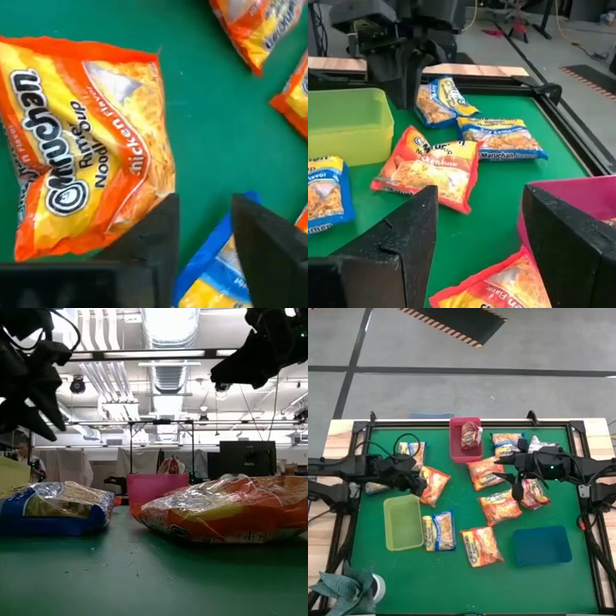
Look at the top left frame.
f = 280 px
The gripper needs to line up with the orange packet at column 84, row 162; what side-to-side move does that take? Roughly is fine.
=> left 6 centimeters
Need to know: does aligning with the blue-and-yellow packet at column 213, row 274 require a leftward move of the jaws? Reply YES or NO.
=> NO
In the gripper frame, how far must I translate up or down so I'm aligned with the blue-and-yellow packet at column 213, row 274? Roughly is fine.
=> down 10 centimeters
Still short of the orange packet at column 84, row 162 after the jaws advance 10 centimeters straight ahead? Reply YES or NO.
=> NO
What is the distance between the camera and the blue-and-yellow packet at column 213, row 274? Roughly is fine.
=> 20 centimeters
